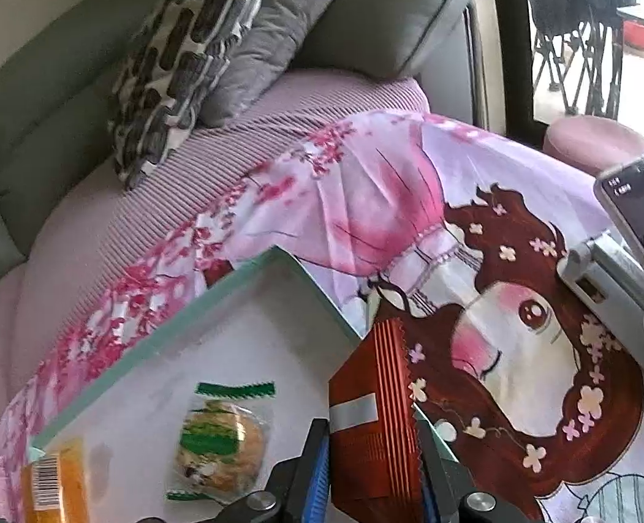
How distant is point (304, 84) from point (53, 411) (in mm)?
555

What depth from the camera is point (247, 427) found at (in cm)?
18.9

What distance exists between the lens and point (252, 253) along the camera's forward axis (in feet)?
1.064

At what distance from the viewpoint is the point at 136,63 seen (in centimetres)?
47.4

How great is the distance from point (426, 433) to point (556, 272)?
0.175 m

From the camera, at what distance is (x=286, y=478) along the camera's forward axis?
82mm

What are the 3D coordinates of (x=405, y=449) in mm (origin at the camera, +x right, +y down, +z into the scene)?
(21, 48, 86)

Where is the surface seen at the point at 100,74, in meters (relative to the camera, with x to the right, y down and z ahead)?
(-0.582, -0.513, 0.773)

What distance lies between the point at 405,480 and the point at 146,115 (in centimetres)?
56.6

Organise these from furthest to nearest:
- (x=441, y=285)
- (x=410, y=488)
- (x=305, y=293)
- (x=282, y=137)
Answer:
(x=282, y=137) > (x=305, y=293) > (x=441, y=285) > (x=410, y=488)

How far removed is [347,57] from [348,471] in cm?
60.6

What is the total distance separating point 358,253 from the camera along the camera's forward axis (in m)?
0.278

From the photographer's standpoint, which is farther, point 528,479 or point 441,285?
point 441,285

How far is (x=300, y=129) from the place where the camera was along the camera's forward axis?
49.7 centimetres

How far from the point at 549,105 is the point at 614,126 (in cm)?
68.6

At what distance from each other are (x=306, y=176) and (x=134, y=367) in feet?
0.784

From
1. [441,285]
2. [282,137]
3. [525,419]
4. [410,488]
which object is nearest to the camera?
[410,488]

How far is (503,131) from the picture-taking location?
1040mm

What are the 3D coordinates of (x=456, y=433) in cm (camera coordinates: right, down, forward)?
(6.7, 8.5, 16.6)

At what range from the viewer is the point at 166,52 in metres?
0.444

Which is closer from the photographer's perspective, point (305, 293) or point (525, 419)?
point (525, 419)

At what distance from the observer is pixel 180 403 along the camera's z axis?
240 millimetres

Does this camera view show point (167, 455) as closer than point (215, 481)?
No
